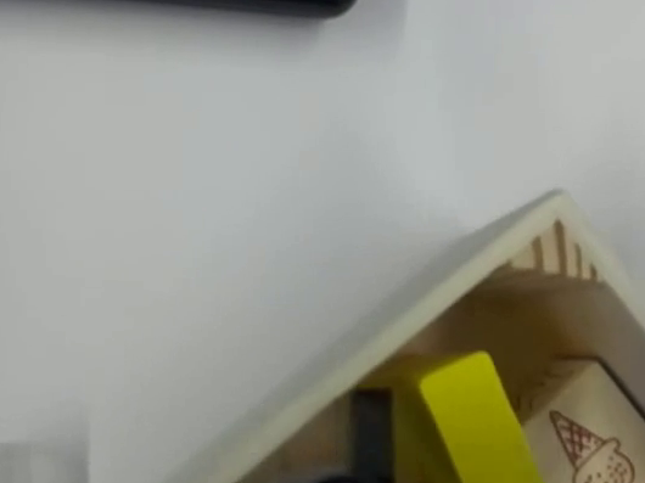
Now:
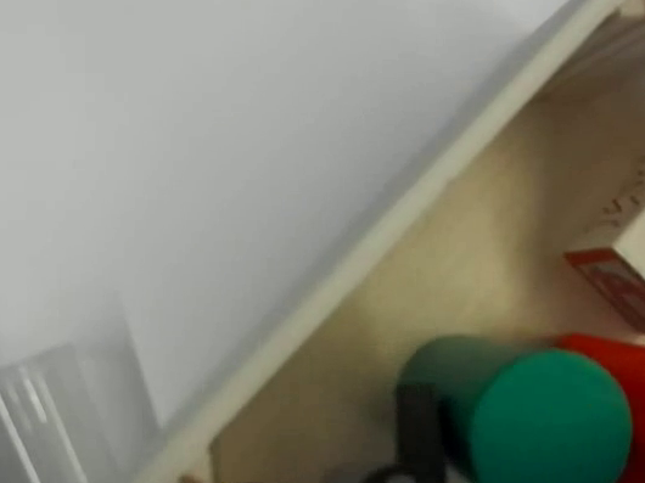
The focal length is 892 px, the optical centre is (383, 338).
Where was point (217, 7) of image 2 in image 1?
[250, 178]
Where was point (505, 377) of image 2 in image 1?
out of view
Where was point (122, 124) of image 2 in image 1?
[137, 259]
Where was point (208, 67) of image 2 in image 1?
[228, 227]
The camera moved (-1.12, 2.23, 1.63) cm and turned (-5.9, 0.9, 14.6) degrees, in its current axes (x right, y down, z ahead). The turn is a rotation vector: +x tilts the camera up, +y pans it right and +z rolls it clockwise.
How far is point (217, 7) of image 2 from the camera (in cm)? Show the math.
Same point in image 1: (250, 178)
Lens distortion: small
Corrected for the turn = (250, 178) rotated by (5.9, -0.9, -14.6) degrees = (184, 123)
Parallax in y = 123 - 7 = 116 px
Pixels from centre = 123 - 338 = -215 px
Depth = (focal length * move down - pixels from centre * move ahead) / parallax = (892 * 2.23 - (-215) * 1.63) / 116 = (1989.16 - (-350.45)) / 116 = 2339.61 / 116 = 20.2 cm
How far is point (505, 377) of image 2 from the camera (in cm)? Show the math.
Same point in image 1: out of view, so can't triangulate
Estimated depth ~ 15.8 cm
